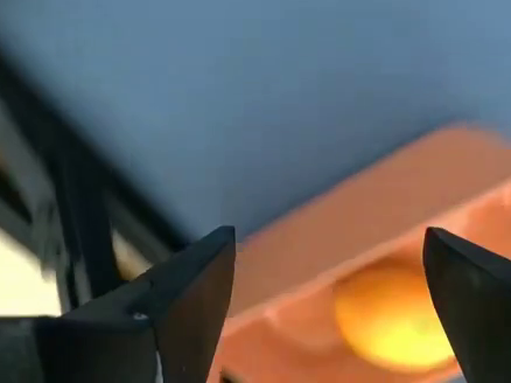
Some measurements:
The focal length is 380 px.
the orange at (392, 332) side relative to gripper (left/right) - right
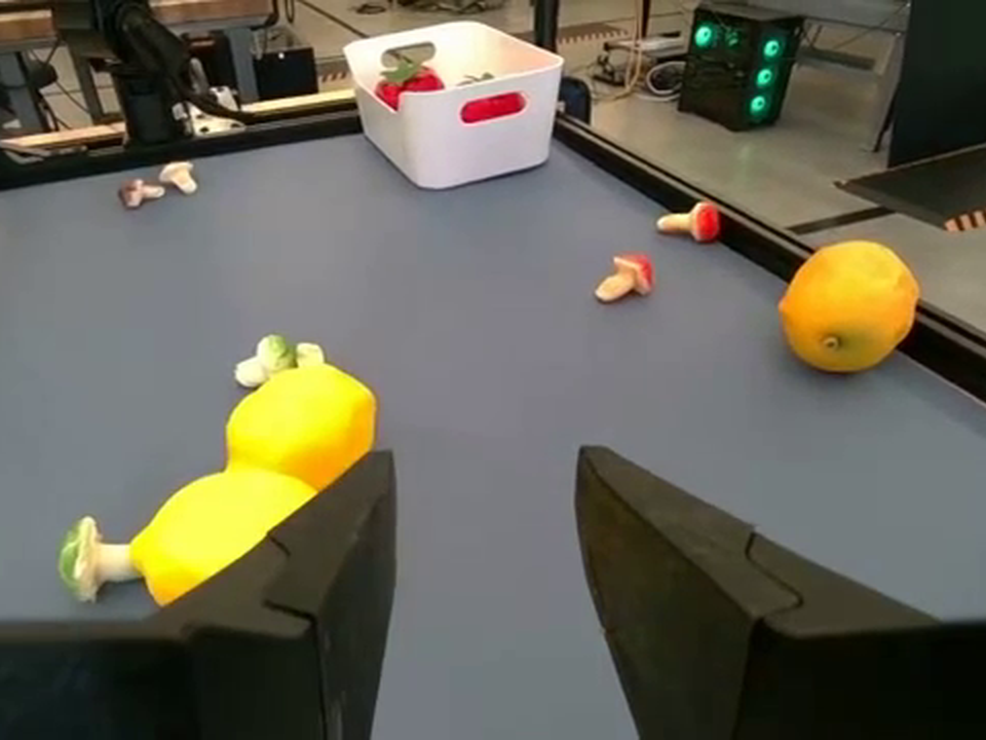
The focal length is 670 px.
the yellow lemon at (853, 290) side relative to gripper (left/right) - right
